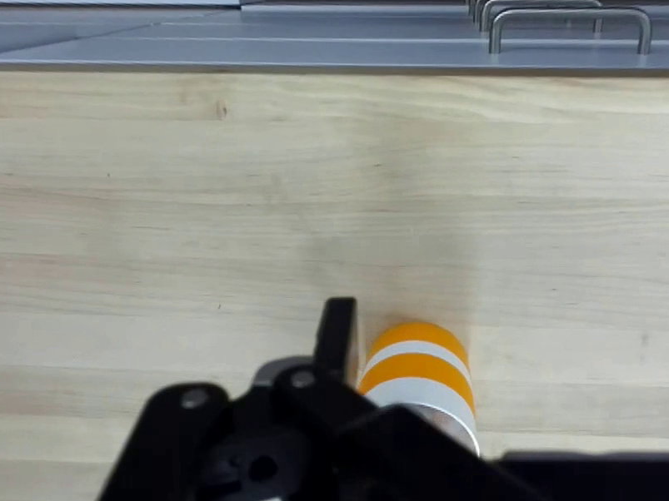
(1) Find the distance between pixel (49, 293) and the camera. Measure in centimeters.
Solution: 41.4 cm
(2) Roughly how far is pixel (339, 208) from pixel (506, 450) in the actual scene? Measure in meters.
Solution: 0.207 m
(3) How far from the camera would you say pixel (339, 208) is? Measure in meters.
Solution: 0.356 m
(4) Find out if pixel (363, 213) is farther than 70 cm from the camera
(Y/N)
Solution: N
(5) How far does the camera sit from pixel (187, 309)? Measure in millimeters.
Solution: 402 mm
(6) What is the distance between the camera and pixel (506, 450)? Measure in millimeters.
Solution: 411 mm
